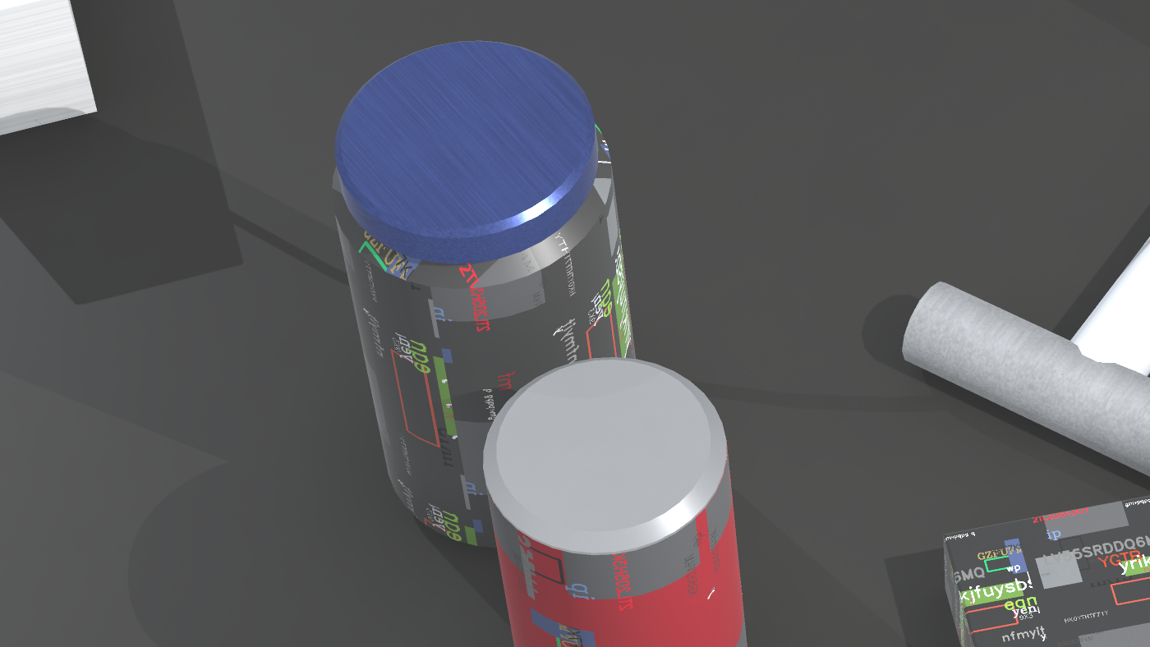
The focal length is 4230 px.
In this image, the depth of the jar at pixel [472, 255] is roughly 1.16 m.
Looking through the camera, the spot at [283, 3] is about 1.42 m away.
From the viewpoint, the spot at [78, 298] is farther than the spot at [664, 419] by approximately 0.21 m.
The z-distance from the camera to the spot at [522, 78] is 1.19 m.
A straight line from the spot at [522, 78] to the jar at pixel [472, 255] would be 0.06 m long.
